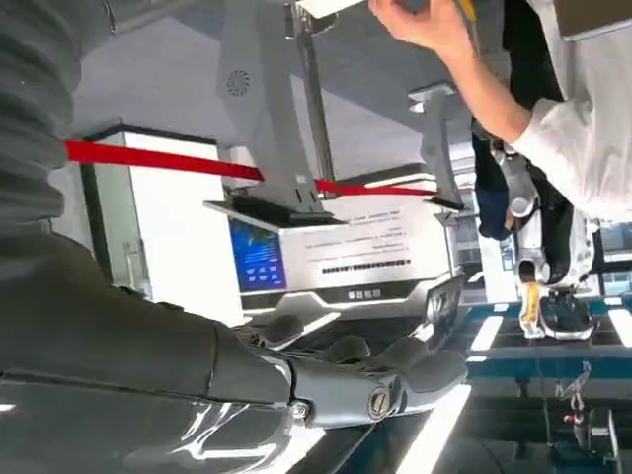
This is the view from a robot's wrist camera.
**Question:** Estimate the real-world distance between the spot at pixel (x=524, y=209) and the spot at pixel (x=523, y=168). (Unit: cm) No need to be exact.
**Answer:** 19 centimetres

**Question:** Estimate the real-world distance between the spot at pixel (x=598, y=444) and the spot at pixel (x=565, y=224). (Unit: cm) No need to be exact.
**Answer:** 103 centimetres

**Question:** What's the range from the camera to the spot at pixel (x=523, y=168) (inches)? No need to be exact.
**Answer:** 70 inches

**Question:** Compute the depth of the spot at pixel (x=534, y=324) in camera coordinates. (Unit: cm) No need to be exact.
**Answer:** 199 centimetres

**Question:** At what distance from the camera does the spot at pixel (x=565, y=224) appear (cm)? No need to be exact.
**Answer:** 182 centimetres

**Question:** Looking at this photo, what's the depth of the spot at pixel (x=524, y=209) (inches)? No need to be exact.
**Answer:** 68 inches

